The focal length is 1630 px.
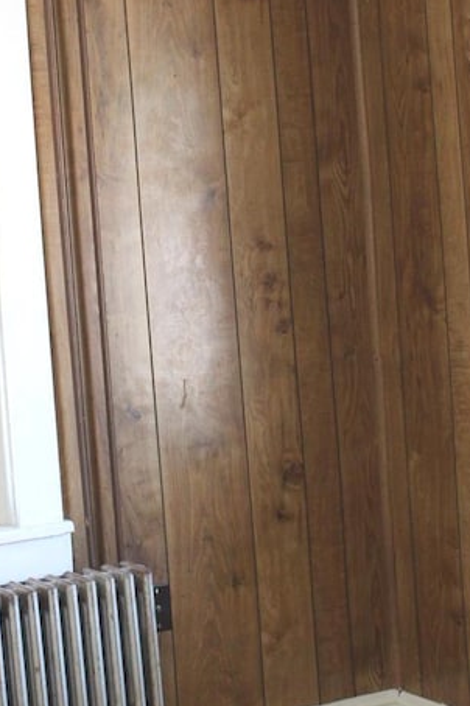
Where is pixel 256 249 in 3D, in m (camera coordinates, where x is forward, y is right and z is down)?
(4.12, 0.05, -0.26)

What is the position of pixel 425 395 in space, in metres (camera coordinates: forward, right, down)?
(4.11, 0.48, 0.11)

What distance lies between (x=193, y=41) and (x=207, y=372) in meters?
0.82

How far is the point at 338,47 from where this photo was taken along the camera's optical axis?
4207 millimetres

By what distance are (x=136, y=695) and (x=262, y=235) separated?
3.84 feet

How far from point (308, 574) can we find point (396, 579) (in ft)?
0.80

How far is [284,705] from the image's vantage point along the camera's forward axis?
419 centimetres

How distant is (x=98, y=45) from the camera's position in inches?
153

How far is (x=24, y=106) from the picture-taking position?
3.78 meters

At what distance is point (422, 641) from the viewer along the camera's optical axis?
421 centimetres

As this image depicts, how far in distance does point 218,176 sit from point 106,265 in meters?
0.37

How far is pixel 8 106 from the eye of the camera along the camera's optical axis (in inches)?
148

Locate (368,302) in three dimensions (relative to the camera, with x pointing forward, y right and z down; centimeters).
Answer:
(428, 35, -13)

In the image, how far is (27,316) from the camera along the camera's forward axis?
3806mm

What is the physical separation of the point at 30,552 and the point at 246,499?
59cm

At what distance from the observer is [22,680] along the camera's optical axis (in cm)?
362

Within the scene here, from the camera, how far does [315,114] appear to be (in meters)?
4.18

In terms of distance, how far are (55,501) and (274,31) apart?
130 cm
